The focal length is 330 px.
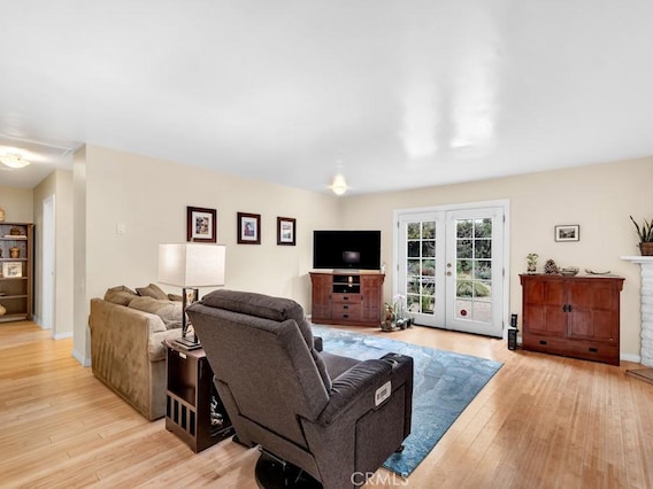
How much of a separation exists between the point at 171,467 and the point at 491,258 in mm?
4569

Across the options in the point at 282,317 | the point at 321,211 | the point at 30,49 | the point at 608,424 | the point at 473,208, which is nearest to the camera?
the point at 282,317

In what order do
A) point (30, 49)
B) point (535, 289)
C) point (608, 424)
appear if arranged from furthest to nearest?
point (535, 289) → point (608, 424) → point (30, 49)

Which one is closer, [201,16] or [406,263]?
[201,16]

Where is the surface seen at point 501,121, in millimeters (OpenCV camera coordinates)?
(1486, -1043, 2711)

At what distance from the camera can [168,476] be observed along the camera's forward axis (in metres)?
1.90

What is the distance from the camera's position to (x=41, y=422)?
8.26 ft

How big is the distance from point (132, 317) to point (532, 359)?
166 inches

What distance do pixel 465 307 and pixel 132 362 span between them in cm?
444

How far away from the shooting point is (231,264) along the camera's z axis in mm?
4909

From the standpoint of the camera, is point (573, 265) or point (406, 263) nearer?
point (573, 265)

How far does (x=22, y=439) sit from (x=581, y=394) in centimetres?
435

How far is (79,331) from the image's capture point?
3793mm

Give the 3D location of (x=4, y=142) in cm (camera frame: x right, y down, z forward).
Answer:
(-338, -107, 364)

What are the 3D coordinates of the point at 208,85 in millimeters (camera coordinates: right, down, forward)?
(-800, -1090, 2302)

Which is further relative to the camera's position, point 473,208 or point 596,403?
point 473,208

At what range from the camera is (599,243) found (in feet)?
12.9

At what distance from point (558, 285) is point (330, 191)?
3.83 metres

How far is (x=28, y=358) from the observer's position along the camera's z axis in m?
3.94

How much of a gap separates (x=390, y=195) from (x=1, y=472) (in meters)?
5.51

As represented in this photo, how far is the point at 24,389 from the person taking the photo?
309 centimetres

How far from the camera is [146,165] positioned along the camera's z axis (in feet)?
13.3

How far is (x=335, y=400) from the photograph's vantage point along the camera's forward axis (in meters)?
1.45
